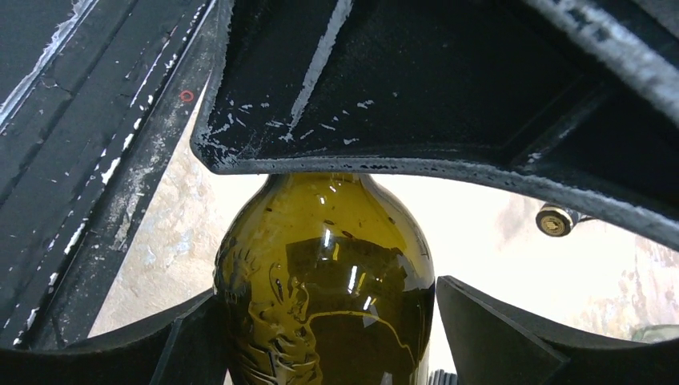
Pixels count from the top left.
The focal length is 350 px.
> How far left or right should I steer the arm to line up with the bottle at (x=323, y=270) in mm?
Left: 4 mm
